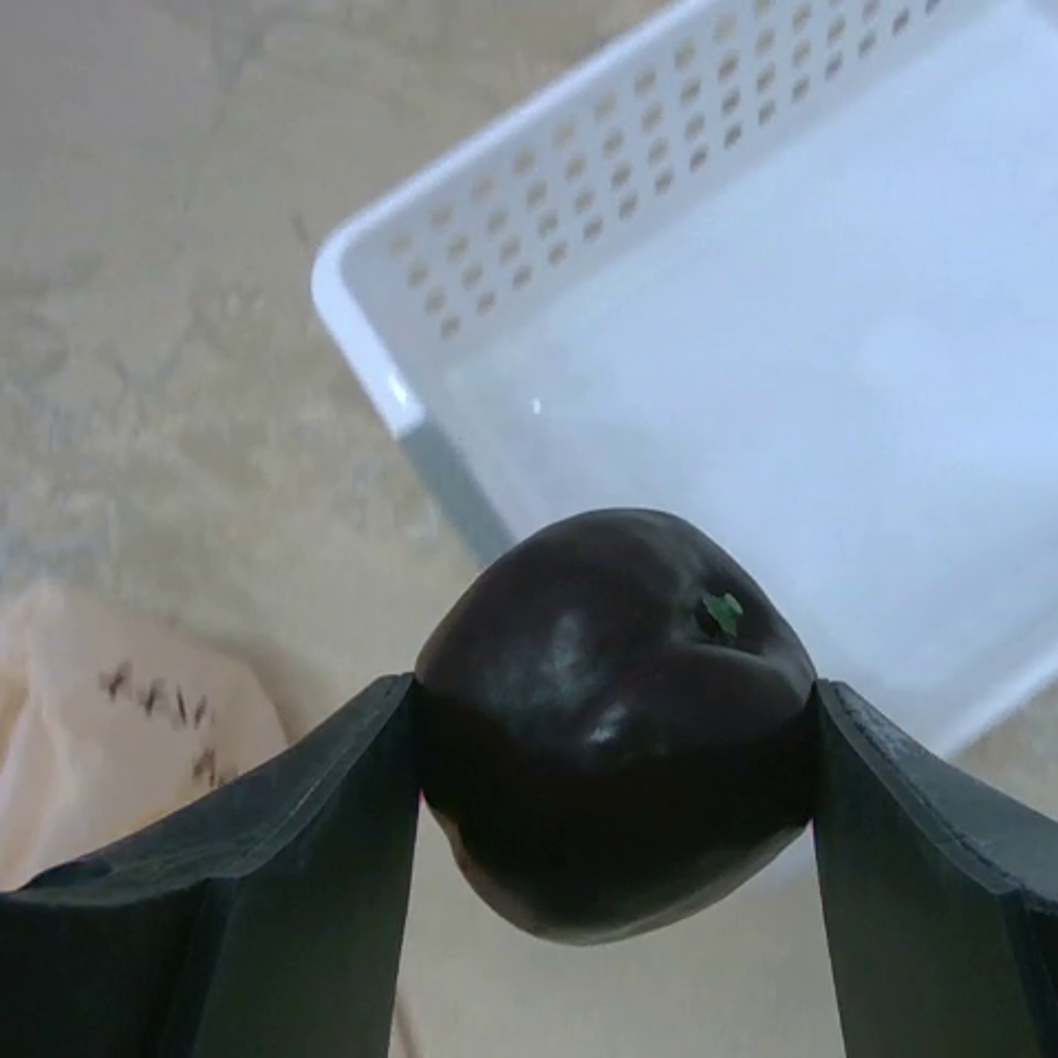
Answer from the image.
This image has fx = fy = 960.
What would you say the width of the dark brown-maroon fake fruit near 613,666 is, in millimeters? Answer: approximately 55 millimeters
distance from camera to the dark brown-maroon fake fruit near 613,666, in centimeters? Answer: approximately 12.0 centimeters
